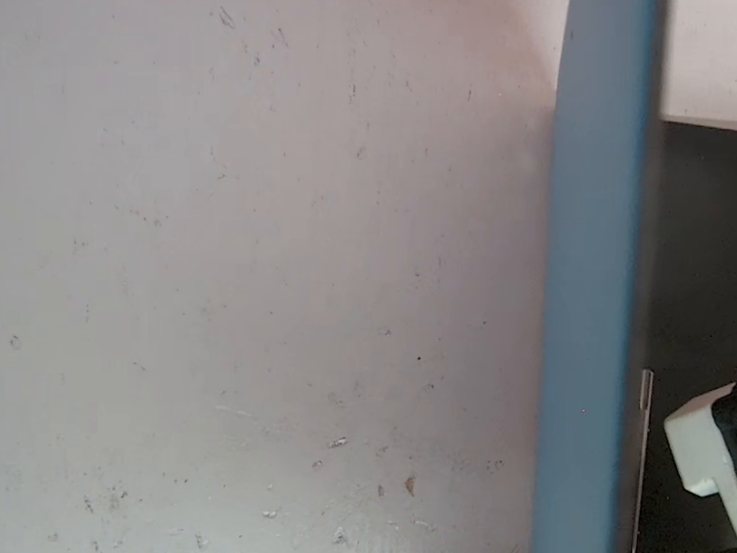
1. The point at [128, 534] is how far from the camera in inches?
Approx. 10.8 inches
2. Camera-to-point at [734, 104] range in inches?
Approx. 10.7 inches
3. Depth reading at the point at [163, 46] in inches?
Approx. 10.5 inches
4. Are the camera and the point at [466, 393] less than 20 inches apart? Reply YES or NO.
YES
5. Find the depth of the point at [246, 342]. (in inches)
Approx. 10.7 inches
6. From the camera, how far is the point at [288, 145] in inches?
Approx. 10.6 inches
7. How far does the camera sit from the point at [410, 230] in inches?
Approx. 10.6 inches
